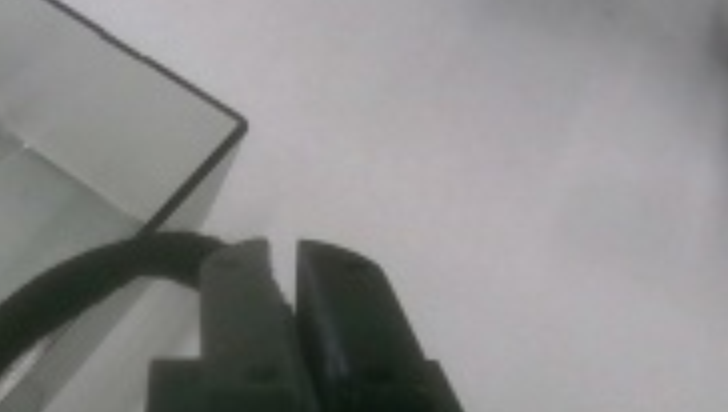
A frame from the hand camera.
(1) Report the depth value at the surface at x=554, y=242.
Solution: Roughly 0.253 metres
(2) What's the distance from my viewpoint to the surface at x=298, y=58?
Solution: Roughly 0.260 metres
(3) Distance of the surface at x=434, y=214 from the lens?
Solution: Roughly 0.241 metres
(4) At what distance from the camera does the surface at x=270, y=222 appear?
Solution: Roughly 0.216 metres
(5) How far is it from the surface at x=214, y=170 over to the surface at x=270, y=222?
Solution: Roughly 0.057 metres
